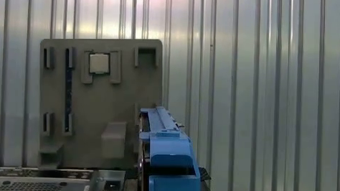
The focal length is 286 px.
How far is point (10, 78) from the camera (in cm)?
48.9
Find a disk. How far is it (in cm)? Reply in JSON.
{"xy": [166, 158], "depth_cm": 11.8}
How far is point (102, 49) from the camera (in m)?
0.485
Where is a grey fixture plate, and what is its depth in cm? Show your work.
Position in the image: (101, 97)
Edge pixels: (100, 39), (100, 168)
Size in the image = 168 - 39 = 129 px
Physical size ~ 21.9 cm
Depth = focal length * physical size / size in the image = 286 * 21.9 / 129 = 48.6 cm
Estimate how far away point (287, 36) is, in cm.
50.9
